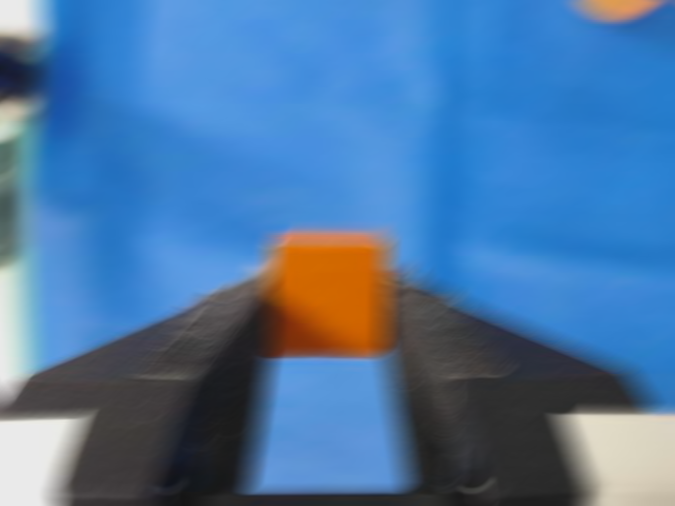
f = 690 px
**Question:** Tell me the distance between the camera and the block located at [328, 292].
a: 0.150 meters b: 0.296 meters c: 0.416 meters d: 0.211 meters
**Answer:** a

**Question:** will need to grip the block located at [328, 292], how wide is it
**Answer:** 0.025 meters

